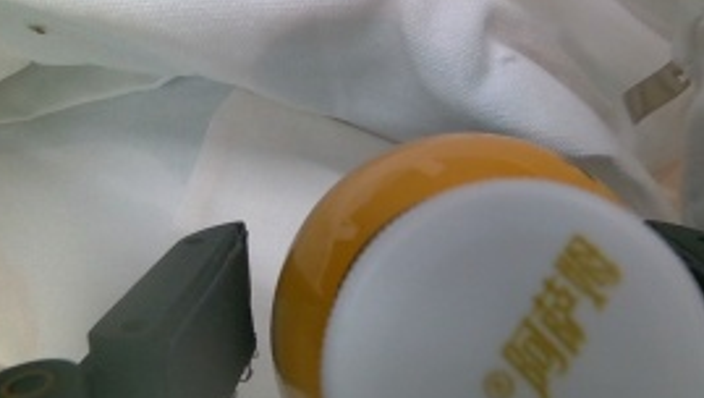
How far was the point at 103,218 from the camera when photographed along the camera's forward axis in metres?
0.222

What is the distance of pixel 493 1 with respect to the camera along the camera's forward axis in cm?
12.8

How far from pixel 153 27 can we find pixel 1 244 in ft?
0.460

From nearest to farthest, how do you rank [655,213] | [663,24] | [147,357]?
1. [147,357]
2. [663,24]
3. [655,213]

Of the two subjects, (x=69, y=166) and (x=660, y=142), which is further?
(x=69, y=166)

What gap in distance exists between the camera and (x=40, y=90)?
0.742ft

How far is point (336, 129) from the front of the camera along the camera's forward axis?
215 millimetres

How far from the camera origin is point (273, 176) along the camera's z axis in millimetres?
215

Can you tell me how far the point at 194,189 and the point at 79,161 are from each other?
0.156ft

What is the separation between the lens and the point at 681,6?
3.95 inches

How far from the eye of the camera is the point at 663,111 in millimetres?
131

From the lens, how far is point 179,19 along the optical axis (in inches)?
5.05

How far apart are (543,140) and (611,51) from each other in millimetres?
35

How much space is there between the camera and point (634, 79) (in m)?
0.136

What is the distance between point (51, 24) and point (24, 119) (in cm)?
10.7

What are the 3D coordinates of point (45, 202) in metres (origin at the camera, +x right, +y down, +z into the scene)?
(-0.116, 0.002, 0.225)

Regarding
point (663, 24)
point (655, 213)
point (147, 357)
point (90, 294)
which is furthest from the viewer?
point (90, 294)

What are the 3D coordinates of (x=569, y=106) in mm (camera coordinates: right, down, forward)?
(51, -22, 130)

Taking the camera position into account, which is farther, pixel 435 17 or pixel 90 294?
pixel 90 294

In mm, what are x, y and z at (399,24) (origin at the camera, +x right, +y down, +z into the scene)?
(11, -38, 126)

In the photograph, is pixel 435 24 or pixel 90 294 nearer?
pixel 435 24

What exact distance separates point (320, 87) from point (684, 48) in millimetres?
83

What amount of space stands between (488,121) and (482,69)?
0.012 m
